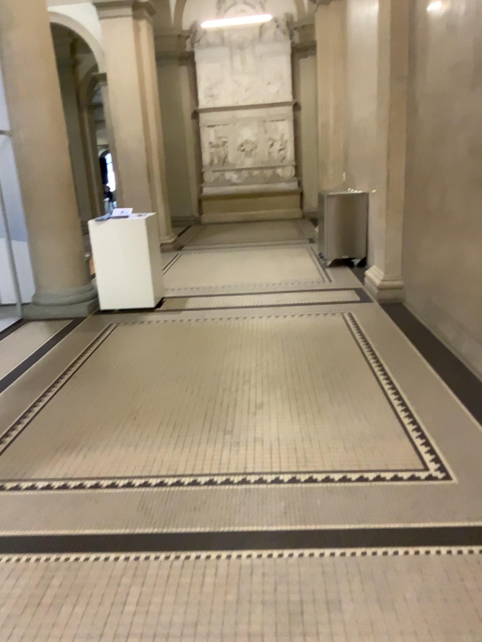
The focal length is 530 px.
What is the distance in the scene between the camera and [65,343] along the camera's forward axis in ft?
15.7

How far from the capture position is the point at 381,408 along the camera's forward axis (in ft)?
10.6

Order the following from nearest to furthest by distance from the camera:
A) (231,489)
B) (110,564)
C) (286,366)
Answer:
(110,564) → (231,489) → (286,366)

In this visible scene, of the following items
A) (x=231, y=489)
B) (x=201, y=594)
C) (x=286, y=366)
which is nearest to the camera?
(x=201, y=594)

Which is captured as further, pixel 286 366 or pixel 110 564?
pixel 286 366

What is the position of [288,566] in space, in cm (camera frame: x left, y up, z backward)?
(-18, -95, -199)

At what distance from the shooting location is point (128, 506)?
7.89 feet

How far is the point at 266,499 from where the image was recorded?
2.40 m

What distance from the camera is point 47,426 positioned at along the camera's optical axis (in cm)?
323

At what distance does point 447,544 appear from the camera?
2053 millimetres

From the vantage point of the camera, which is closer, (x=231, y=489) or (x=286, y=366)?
(x=231, y=489)

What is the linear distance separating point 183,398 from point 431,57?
3.26m

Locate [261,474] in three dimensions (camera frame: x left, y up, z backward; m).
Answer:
(-0.10, -0.78, -2.59)

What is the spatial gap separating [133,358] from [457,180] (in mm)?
2793

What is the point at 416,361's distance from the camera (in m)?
3.90

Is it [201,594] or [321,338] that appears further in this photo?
[321,338]

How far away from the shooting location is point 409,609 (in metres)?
1.77

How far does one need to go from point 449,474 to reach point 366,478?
15.5 inches

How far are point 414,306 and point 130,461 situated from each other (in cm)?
321

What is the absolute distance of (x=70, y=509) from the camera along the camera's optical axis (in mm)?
2410

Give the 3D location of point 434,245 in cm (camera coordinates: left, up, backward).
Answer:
(-158, 55, -432)

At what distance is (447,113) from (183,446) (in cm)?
305

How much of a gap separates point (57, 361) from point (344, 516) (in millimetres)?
2897
